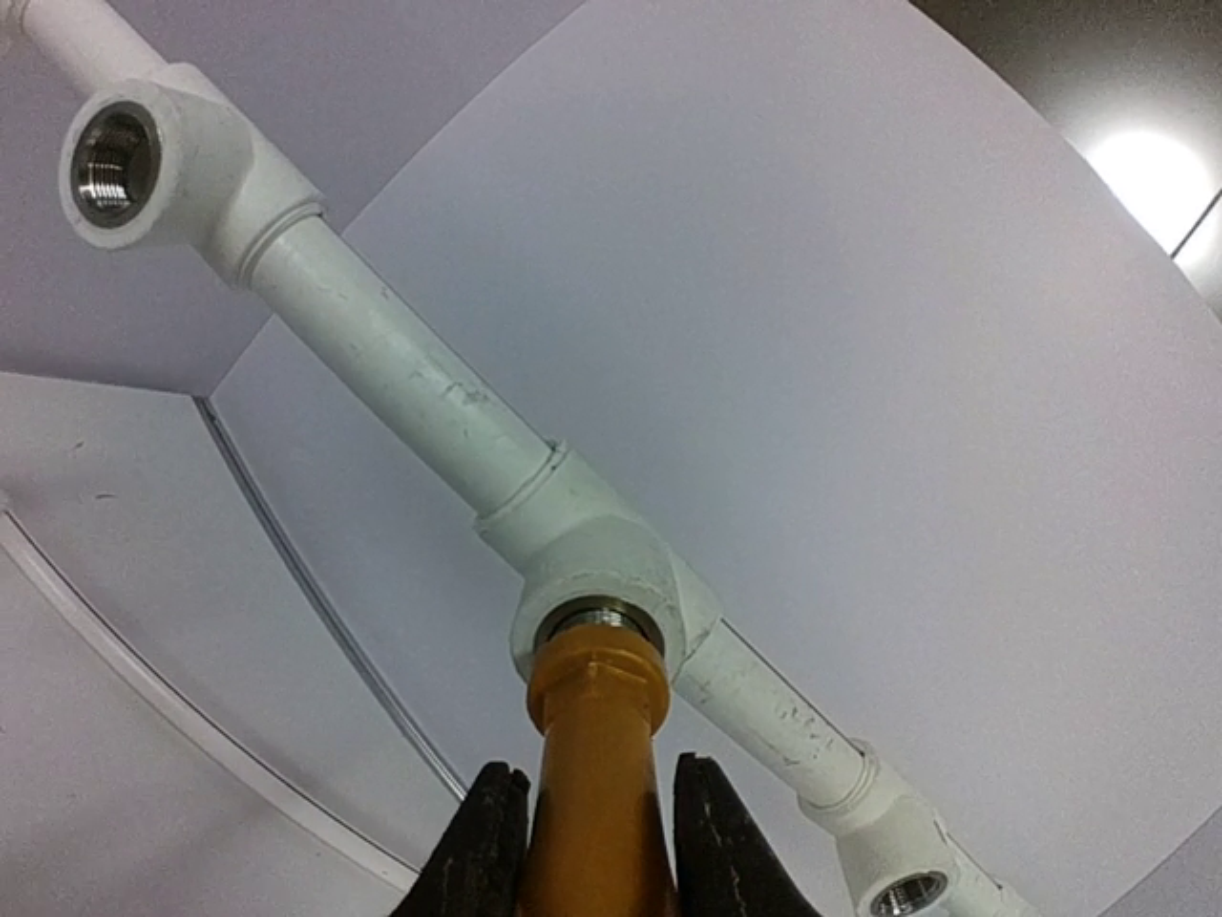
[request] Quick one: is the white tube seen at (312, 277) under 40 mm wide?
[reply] Yes.
